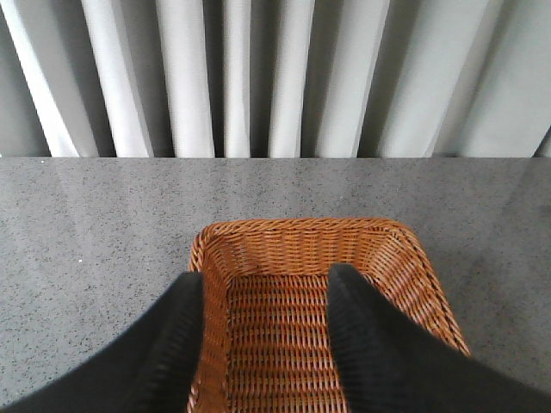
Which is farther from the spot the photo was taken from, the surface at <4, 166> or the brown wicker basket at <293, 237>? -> surface at <4, 166>
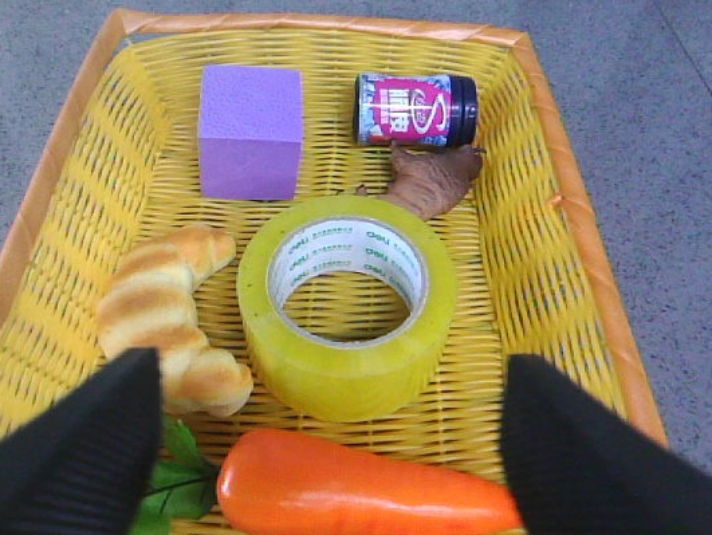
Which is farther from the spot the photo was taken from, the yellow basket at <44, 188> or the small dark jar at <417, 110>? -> small dark jar
